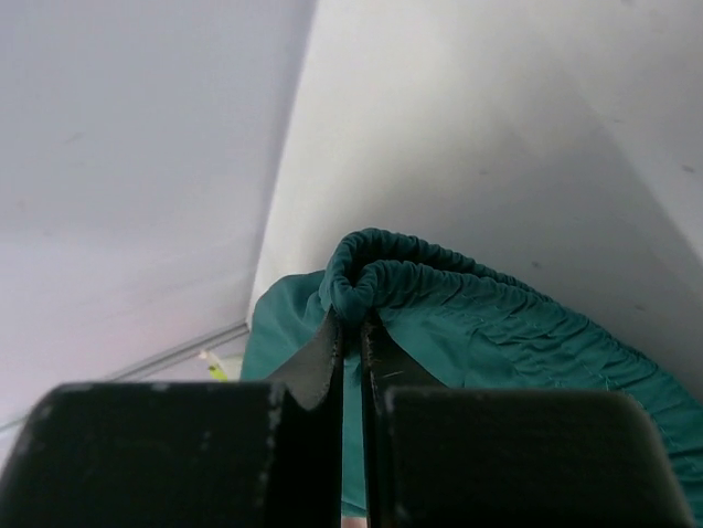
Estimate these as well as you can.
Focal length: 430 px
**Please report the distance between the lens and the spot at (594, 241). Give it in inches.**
7.7 in

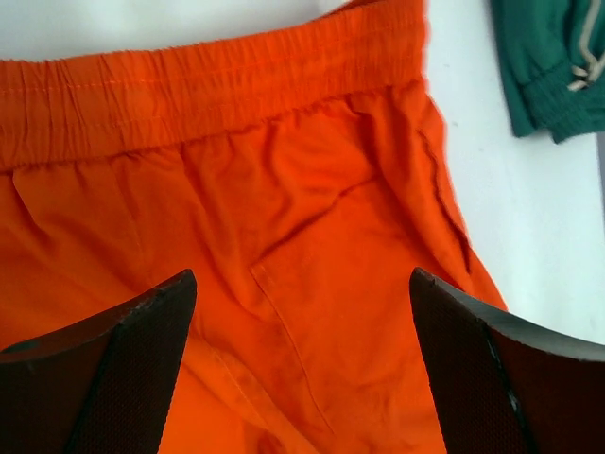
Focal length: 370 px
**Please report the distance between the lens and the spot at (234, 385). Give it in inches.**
9.3 in

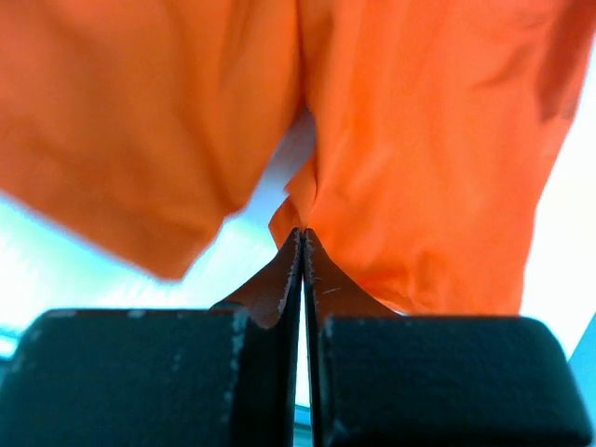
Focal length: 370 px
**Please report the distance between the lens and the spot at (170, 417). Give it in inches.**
1.2 in

